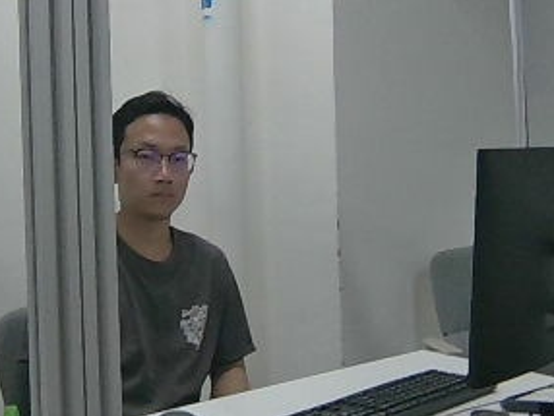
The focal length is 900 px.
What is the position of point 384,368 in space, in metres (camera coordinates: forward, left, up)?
(1.833, -0.213, -0.320)

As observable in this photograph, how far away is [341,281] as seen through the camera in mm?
2552

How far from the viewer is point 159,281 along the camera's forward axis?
1.840 metres

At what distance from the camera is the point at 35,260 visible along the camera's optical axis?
2.175 feet

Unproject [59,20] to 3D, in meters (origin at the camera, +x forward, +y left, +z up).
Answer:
(0.661, 0.164, 0.141)

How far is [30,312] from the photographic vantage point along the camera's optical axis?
26.63 inches

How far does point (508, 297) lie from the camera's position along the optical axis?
1.261 meters

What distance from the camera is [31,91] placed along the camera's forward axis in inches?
25.60

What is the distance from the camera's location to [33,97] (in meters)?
0.651

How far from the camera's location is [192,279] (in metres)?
1.896

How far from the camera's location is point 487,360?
122.4 cm
